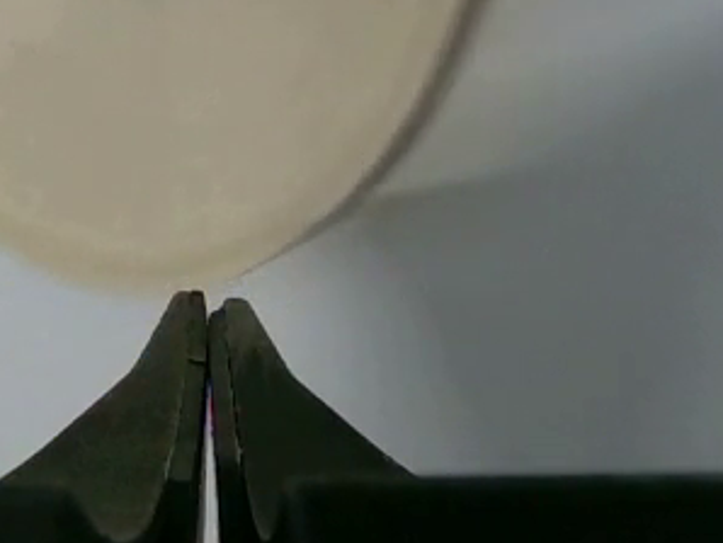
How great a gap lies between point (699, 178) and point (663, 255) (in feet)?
0.047

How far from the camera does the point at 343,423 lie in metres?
0.096

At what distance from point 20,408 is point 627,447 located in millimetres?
175

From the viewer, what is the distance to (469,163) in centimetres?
17.6

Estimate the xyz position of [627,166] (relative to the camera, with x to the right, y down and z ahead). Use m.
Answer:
(0.043, -0.017, 0.161)

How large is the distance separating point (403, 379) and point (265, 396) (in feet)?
0.331

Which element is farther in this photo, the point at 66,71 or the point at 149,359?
the point at 66,71

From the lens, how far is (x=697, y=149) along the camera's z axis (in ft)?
0.508

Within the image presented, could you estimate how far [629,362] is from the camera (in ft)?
0.565

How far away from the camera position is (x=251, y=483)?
0.079 metres

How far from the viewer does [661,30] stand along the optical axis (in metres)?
0.151

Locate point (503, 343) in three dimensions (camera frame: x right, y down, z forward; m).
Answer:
(0.026, 0.013, 0.185)

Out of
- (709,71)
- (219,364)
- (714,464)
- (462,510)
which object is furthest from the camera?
(714,464)

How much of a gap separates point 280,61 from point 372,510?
0.162m

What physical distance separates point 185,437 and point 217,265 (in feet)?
0.418

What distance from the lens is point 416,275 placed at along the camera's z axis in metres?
0.190

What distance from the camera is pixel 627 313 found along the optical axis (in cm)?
17.0

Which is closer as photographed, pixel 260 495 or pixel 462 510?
pixel 462 510

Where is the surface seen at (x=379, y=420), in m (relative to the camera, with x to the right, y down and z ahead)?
(0.003, 0.031, 0.207)

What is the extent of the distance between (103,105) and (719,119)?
0.133 m

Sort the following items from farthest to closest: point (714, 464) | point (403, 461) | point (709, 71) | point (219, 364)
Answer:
point (403, 461), point (714, 464), point (709, 71), point (219, 364)

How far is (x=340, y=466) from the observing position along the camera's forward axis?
84 mm
